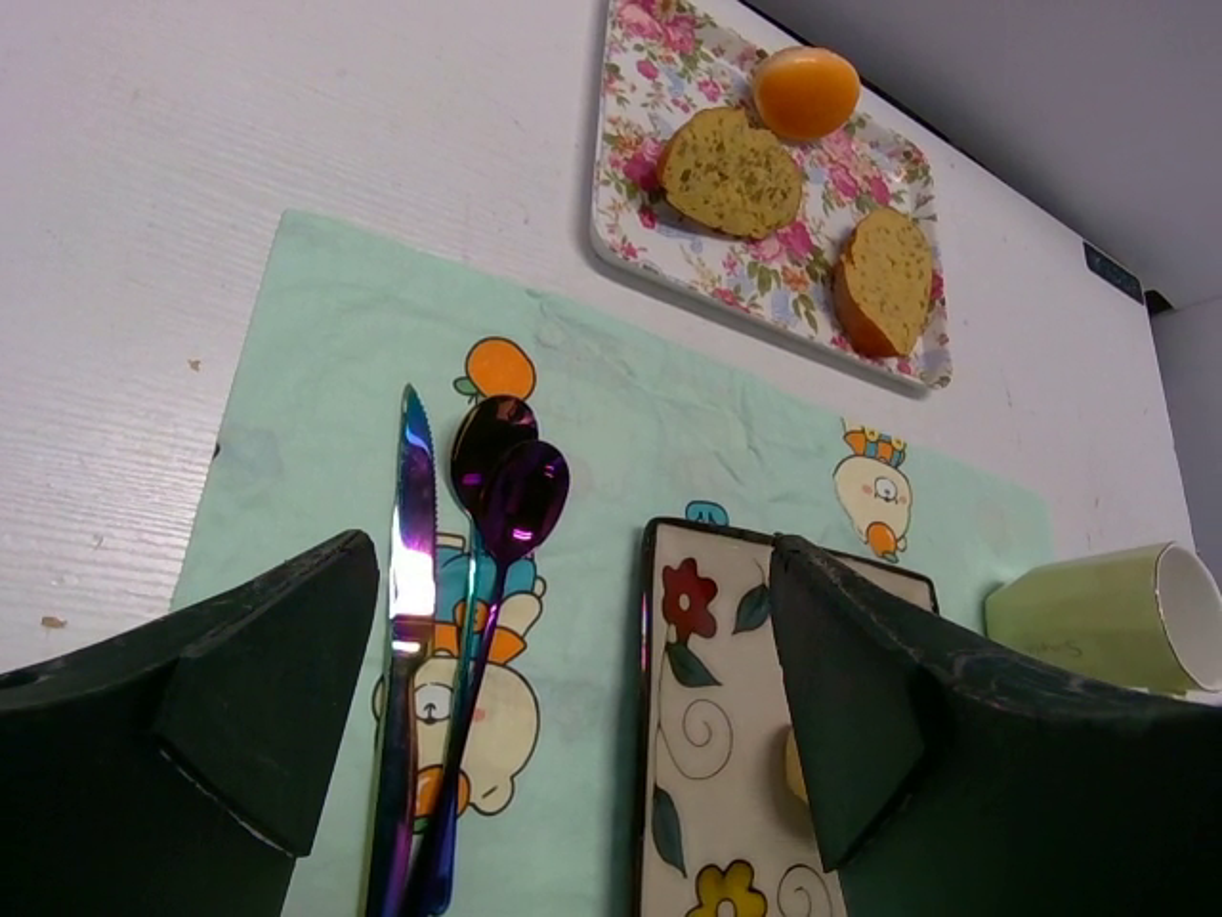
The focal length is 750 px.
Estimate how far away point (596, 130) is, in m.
0.41
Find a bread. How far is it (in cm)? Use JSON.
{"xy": [728, 172], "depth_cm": 42.7}
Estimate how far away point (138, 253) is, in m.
0.29
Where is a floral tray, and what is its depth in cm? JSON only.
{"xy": [673, 65], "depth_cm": 47.7}
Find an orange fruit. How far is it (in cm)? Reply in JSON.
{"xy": [808, 90], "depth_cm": 48.0}
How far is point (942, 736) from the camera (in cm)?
7.4
